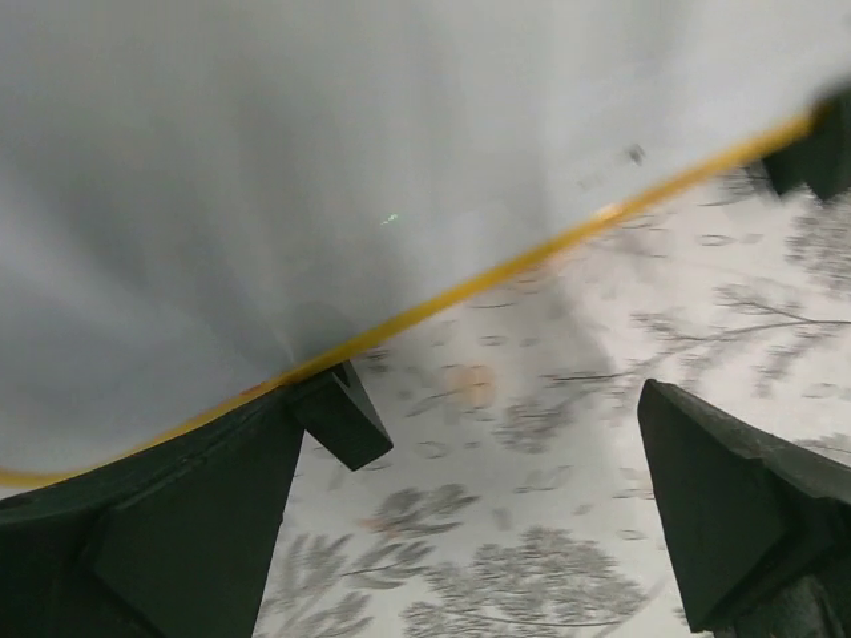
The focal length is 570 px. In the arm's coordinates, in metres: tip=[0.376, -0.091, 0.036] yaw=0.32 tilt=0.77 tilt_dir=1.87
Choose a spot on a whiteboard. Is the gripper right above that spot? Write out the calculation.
Whiteboard: pixel (228, 173)
Going straight down, the gripper lands at: (477, 378)
Error right in the picture ~ -0.071 m
Error up in the picture ~ 0.059 m
Picture right, in the arm's axes = (cos(yaw), sin(yaw)) = (cos(0.32), sin(0.32)) = (0.949, 0.315)
Picture up, in the arm's axes = (-sin(yaw), cos(yaw)) = (-0.315, 0.949)
Move = error right * picture right + error up * picture up = -0.071 * (0.949, 0.315) + 0.059 * (-0.315, 0.949) = (-0.086, 0.034) m
New position = tip + move = (0.376, -0.091) + (-0.086, 0.034) = (0.290, -0.057) m
Distance to move = sqrt((-0.086)**2 + 0.034**2) = 0.092 m
Lined up (within 0.02 m)? 0.092 >= 0.02, so no
